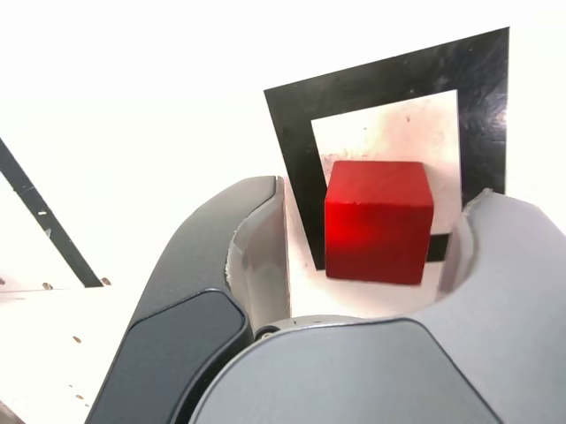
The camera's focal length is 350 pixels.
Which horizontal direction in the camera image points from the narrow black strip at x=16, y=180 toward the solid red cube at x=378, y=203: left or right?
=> right
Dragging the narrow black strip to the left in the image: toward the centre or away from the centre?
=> away from the centre
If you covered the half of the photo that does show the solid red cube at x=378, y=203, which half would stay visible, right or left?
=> left
